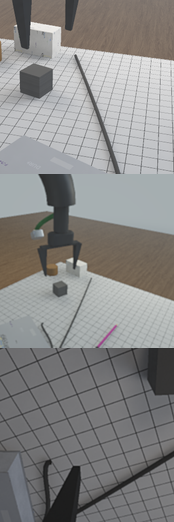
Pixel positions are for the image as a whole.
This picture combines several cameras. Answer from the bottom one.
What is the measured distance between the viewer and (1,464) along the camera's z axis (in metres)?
0.228

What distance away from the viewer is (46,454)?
24.4 centimetres

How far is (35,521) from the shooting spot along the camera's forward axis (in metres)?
0.303

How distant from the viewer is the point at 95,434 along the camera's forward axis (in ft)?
0.743

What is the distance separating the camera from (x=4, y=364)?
197mm

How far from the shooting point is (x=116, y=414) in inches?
8.40

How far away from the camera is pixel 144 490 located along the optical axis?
262 mm

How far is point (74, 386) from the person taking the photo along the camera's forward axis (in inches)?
7.94

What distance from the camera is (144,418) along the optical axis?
0.698 feet
